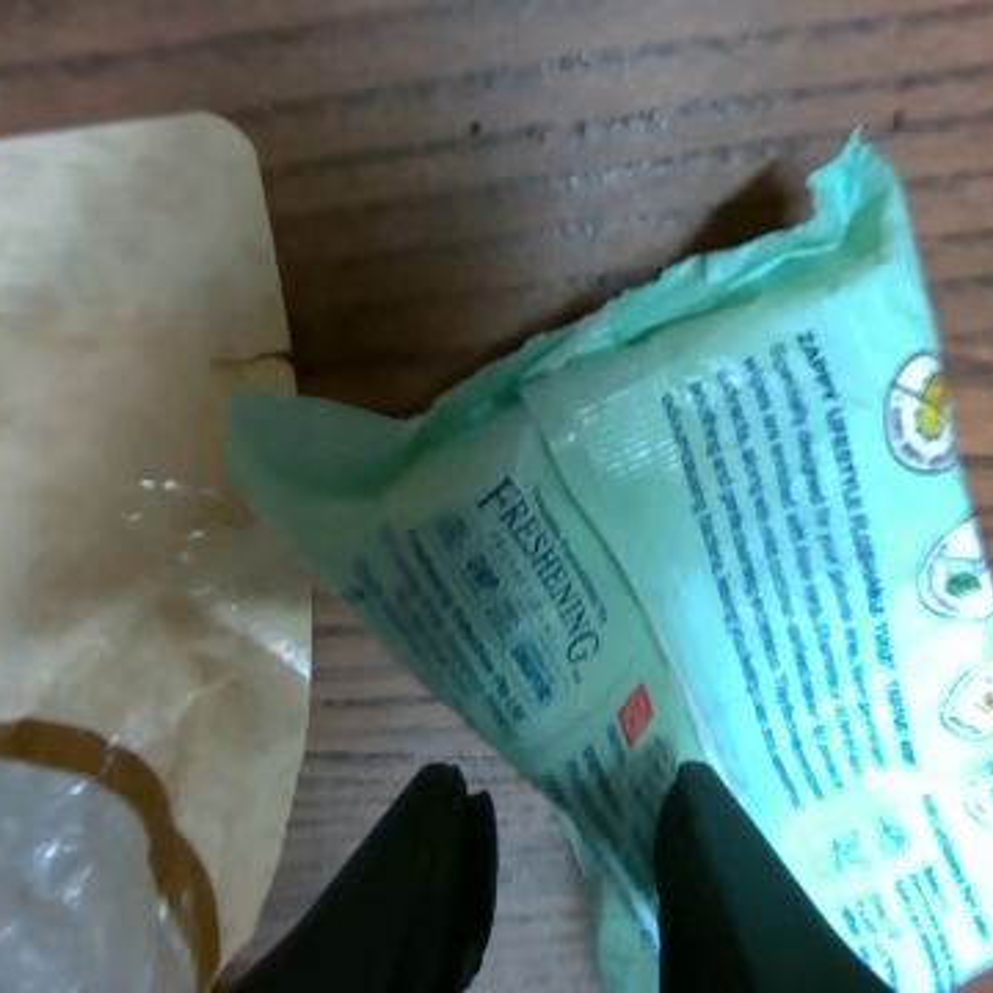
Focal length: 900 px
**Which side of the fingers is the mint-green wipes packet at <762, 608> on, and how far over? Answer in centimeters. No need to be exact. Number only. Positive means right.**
3

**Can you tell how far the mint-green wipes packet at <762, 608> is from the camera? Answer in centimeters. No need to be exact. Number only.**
11

